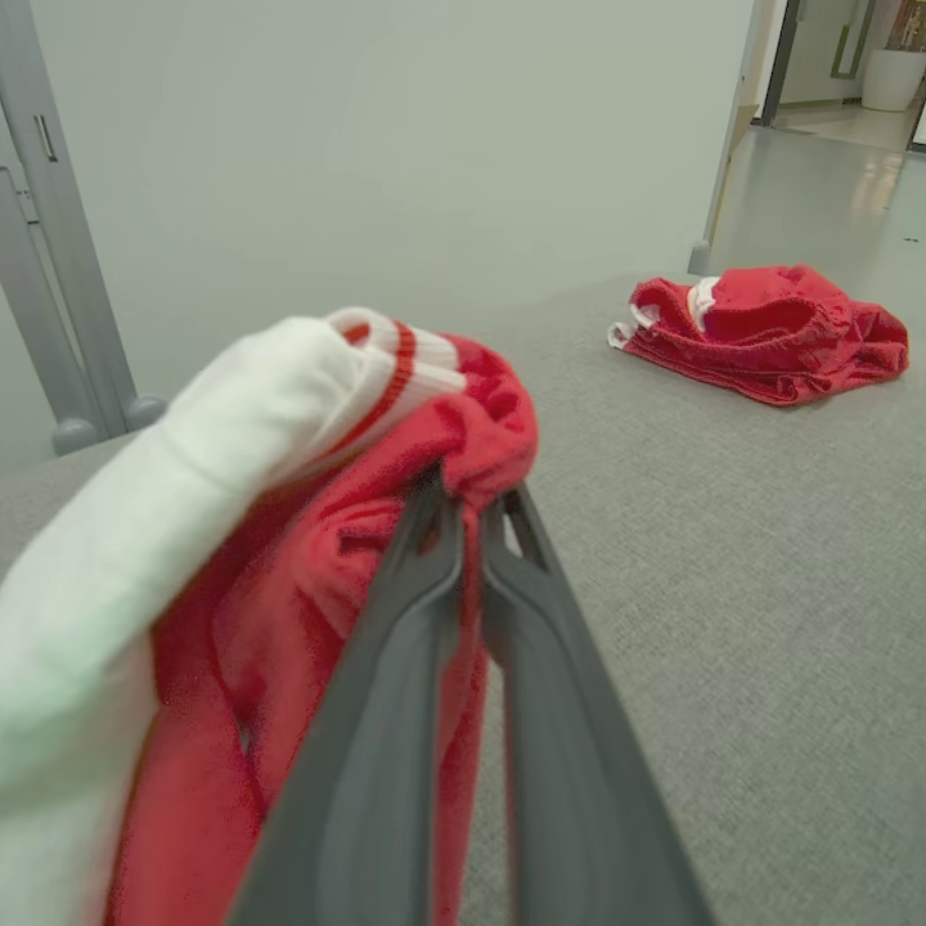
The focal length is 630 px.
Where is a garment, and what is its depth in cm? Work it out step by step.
Position in the image: (762, 332)
Opposite edges: (613, 346), (906, 329)
Span in the image = √((906 - 613)² + (346 - 329)²) = 293 px
Actual span ≈ 18.7 cm
Depth = focal length × actual span / span in the image = 630 × 18.7 / 293 = 40.2 cm
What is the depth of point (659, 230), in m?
1.030
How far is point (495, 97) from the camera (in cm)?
72.7
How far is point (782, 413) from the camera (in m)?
0.369
